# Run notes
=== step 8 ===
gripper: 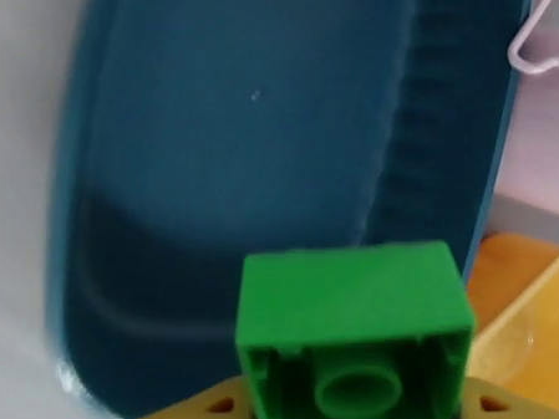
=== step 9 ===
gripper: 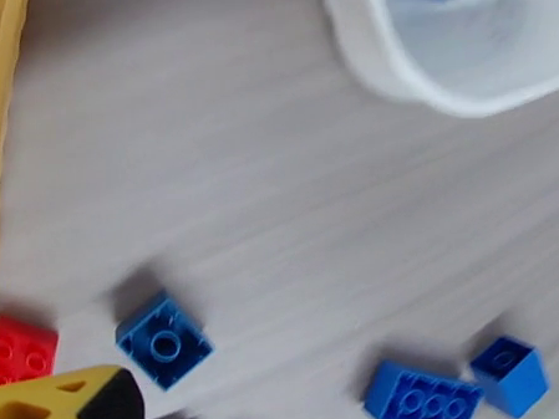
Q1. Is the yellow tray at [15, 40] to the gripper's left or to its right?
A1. left

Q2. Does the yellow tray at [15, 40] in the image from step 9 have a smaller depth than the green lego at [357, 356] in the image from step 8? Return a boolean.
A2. false

